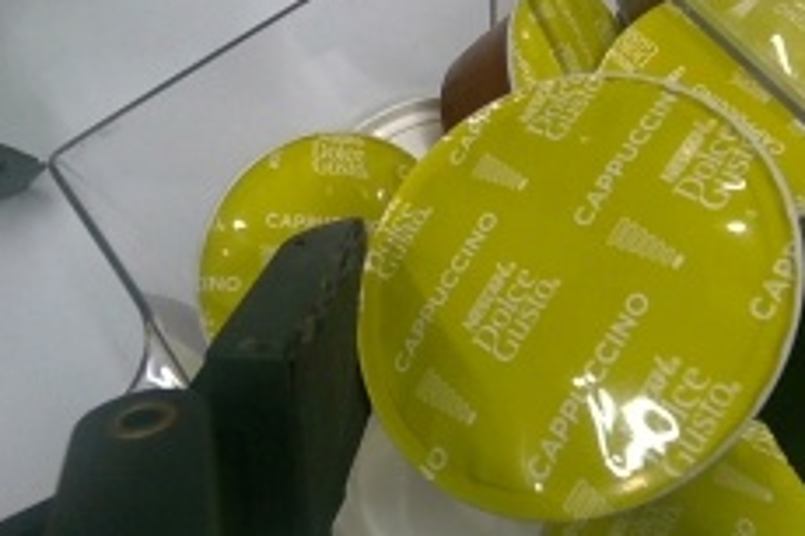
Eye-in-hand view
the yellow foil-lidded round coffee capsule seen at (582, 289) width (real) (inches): 1.8
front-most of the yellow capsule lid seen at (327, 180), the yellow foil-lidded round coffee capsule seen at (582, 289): yellow foil-lidded round coffee capsule
